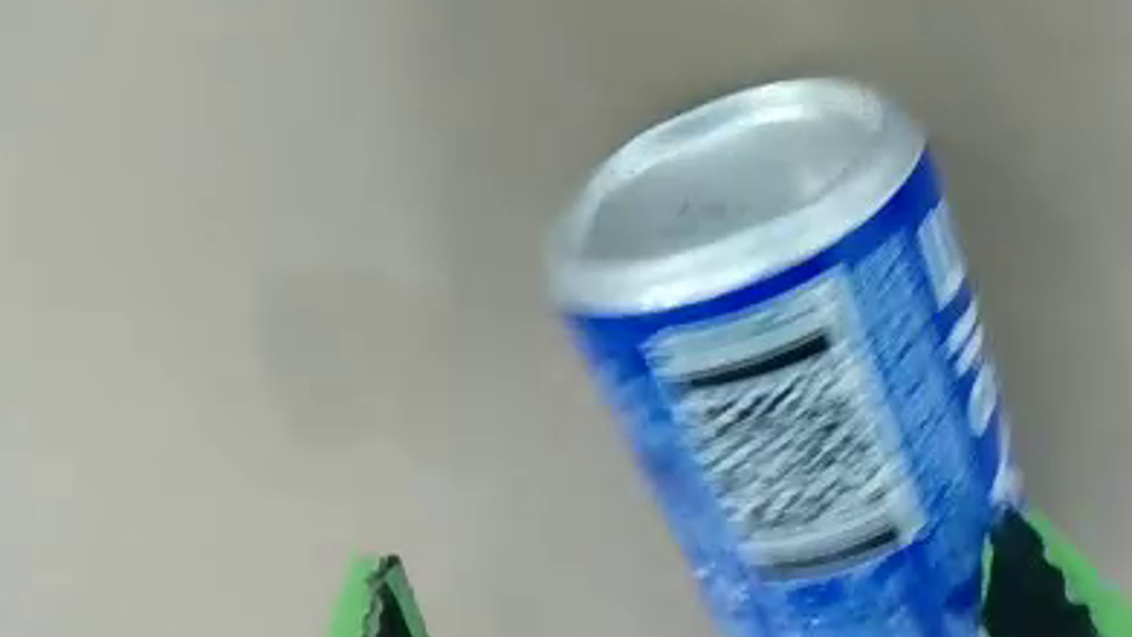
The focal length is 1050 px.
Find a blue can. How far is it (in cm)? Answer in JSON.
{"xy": [809, 424], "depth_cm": 11.9}
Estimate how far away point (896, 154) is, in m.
0.116
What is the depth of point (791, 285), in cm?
11.2
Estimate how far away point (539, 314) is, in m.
0.174
